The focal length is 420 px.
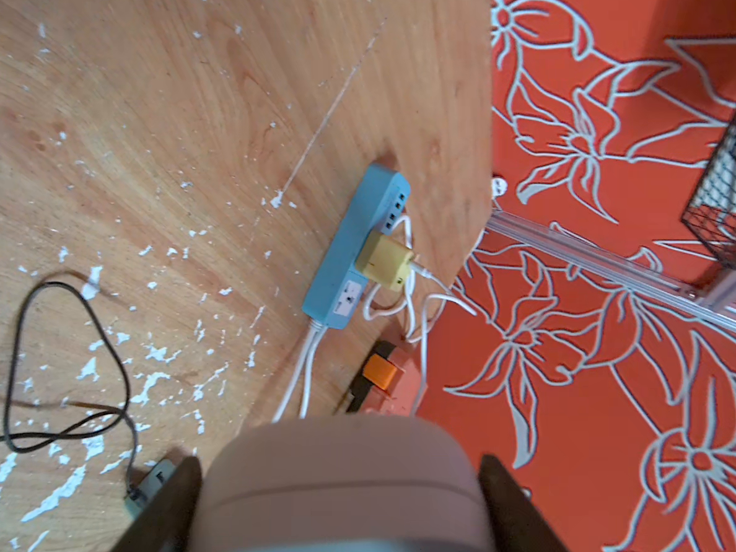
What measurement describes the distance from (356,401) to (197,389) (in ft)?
1.019

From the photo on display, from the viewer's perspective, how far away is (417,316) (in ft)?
2.464

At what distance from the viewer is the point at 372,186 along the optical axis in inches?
16.08

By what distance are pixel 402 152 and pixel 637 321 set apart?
0.618 metres

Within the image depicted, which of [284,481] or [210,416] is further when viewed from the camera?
[210,416]

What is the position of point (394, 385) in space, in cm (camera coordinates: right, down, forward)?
(3.5, 14.0, 60.0)

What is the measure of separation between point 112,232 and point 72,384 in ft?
0.297

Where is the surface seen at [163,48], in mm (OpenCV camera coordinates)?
(-107, -111, 201)

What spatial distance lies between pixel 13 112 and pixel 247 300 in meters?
0.205

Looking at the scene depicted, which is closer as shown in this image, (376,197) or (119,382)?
(119,382)

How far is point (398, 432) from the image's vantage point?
0.269 ft

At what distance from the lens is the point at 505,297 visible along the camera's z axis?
2.959 ft

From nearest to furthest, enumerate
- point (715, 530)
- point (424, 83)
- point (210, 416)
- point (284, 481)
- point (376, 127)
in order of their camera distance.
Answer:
point (284, 481)
point (210, 416)
point (376, 127)
point (424, 83)
point (715, 530)

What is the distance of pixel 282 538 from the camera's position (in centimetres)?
6.8

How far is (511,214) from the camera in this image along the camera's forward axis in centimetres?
93.2

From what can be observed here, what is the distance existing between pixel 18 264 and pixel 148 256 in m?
0.067

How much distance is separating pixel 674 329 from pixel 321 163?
2.499 feet

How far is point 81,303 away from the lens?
0.222 metres

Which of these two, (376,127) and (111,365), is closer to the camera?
(111,365)

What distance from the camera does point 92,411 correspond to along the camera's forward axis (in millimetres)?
259

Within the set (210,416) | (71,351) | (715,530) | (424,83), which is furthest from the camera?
(715,530)

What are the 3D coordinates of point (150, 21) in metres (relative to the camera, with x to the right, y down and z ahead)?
(-0.108, -0.118, 0.190)

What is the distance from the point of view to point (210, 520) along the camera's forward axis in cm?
7.4
